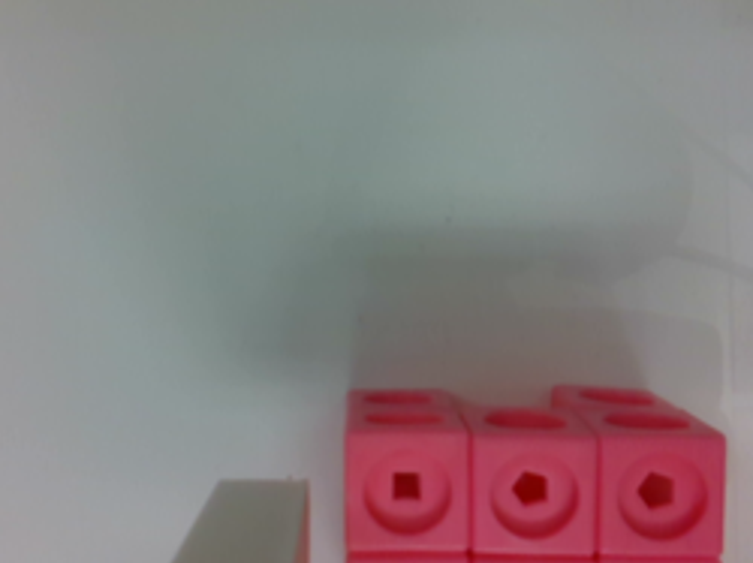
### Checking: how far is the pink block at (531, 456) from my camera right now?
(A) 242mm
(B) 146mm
B

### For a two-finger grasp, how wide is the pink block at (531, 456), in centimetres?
1.9cm.

